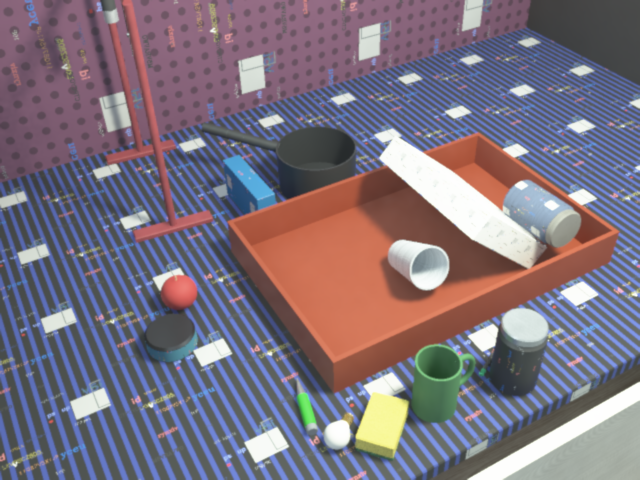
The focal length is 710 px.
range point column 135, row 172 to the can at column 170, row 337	56 cm
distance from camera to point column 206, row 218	146 cm
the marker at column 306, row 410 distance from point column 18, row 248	71 cm
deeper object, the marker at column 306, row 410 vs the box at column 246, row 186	the box
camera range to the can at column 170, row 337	118 cm
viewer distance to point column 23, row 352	121 cm
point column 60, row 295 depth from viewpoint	132 cm
